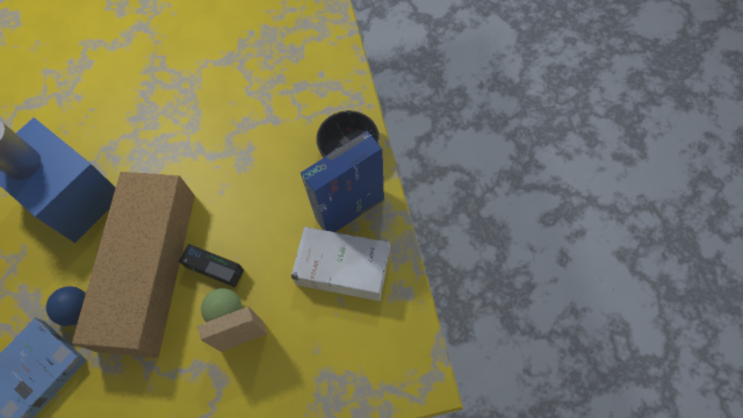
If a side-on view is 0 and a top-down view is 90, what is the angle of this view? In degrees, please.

67

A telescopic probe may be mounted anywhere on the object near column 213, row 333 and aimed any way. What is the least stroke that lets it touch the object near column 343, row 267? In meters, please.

0.049

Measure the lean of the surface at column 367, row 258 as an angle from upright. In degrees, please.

90

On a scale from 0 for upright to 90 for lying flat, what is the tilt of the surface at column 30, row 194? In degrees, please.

90

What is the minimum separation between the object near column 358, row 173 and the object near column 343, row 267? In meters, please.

0.004

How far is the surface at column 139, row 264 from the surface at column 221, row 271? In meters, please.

0.078

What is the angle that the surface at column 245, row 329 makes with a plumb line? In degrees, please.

1

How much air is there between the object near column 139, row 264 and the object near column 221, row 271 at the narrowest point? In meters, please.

0.007

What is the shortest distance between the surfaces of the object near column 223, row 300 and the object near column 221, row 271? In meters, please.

0.007

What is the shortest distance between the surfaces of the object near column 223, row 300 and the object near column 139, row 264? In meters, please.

0.041

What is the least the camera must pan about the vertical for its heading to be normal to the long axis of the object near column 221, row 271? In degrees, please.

22

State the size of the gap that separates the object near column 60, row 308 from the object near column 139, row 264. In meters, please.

0.012

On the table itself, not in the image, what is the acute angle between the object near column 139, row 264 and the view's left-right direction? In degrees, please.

85

